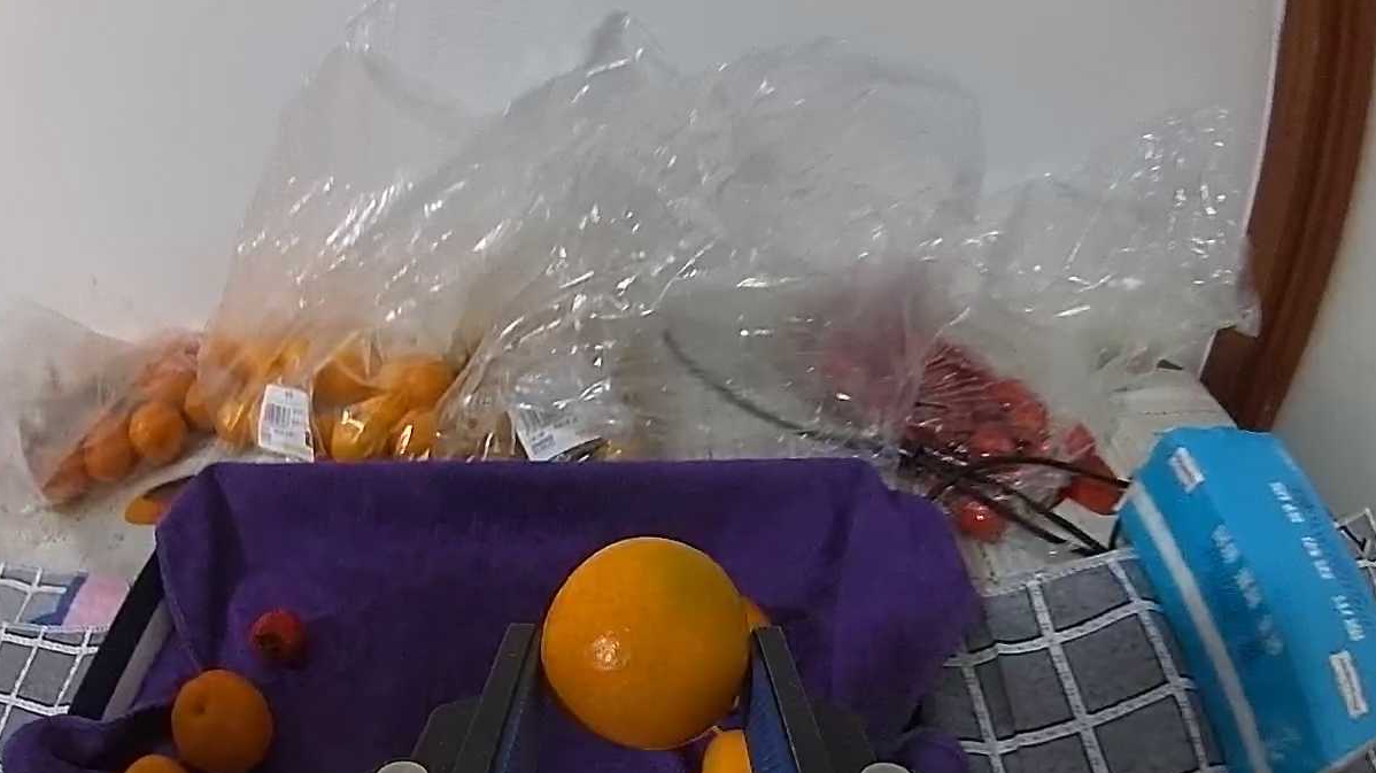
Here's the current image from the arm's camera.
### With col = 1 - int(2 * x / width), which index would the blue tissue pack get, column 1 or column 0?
column 0

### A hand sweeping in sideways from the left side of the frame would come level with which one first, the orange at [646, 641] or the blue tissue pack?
the orange

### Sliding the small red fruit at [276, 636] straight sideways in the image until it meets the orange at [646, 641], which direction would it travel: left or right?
right

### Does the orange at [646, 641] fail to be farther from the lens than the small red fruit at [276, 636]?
yes

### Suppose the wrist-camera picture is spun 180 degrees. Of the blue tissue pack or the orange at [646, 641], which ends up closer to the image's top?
the orange

